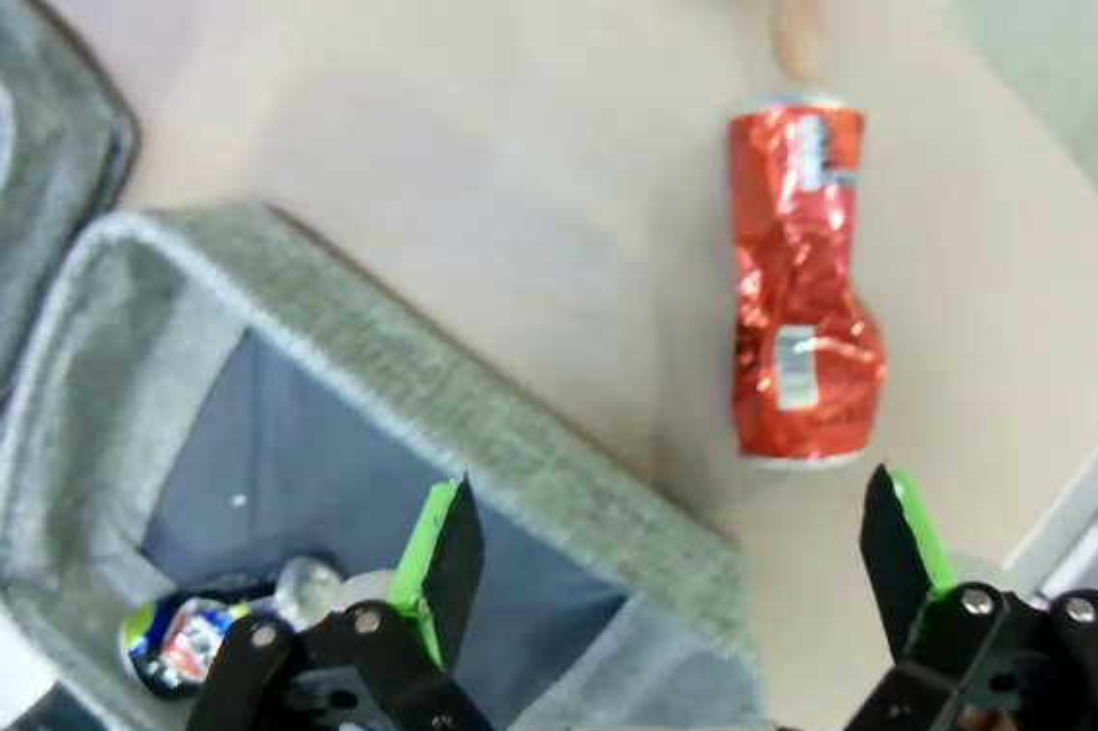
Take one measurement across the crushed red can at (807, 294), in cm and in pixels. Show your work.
Physical size ≈ 12.5 cm
Endpoints: (803, 97), (811, 465)
Apparent size = √((811 - 803)² + (465 - 97)²) = 368 px
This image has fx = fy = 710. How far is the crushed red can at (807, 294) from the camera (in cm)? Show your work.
Depth = focal length × physical size / apparent size = 710 × 12.5 / 368 = 24.1 cm
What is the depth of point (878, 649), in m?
0.297
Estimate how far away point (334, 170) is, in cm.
27.4
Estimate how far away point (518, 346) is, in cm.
28.2
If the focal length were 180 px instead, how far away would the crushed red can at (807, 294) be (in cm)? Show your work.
Depth = focal length × physical size / apparent size = 180 × 12.5 / 368 = 6.1 cm
